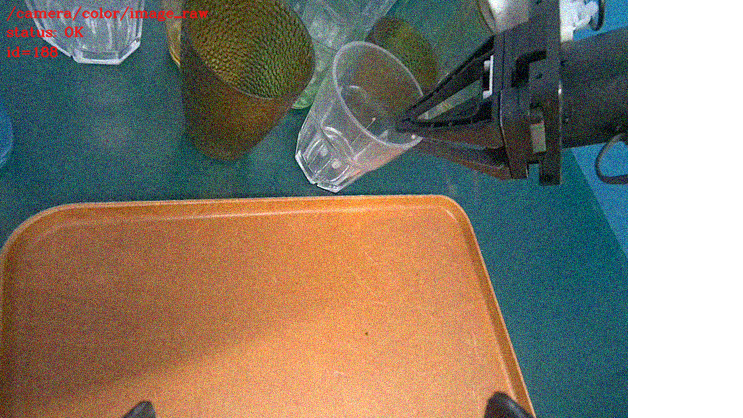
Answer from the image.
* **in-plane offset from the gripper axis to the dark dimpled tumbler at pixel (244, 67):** left 2.1 inches, then up 3.0 inches
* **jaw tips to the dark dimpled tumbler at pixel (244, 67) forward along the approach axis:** 7.9 inches
